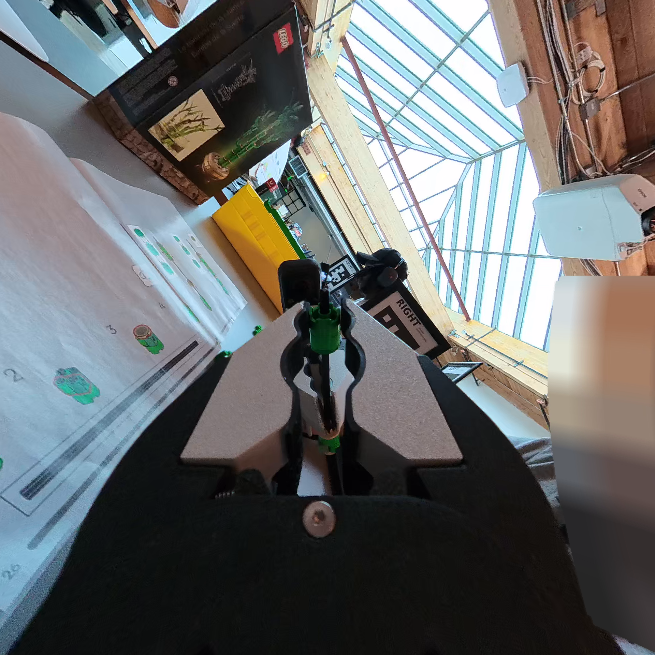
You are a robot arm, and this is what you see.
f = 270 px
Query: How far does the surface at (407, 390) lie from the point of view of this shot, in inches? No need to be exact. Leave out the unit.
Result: 3
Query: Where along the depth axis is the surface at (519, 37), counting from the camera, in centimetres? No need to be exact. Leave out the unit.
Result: 191
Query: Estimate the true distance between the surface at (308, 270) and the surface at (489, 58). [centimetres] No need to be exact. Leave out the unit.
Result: 658
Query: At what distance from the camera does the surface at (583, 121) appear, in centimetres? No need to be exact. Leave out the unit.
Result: 209
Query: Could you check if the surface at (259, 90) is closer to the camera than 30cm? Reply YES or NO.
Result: NO
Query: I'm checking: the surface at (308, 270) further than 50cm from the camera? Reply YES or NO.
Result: NO
